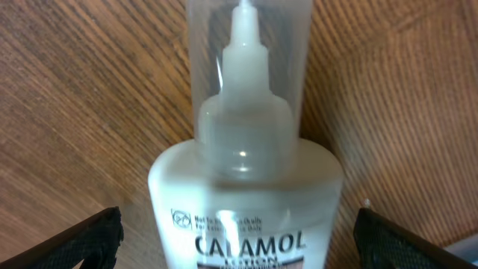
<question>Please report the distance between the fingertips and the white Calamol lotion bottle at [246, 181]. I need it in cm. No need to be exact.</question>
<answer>3</answer>
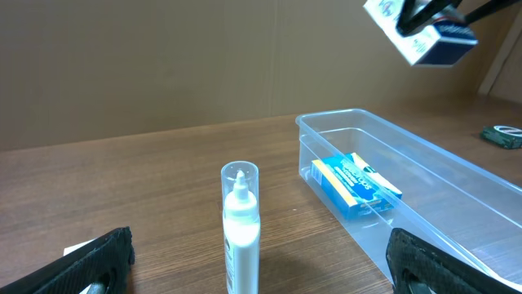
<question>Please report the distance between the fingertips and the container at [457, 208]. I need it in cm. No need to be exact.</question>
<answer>33</answer>
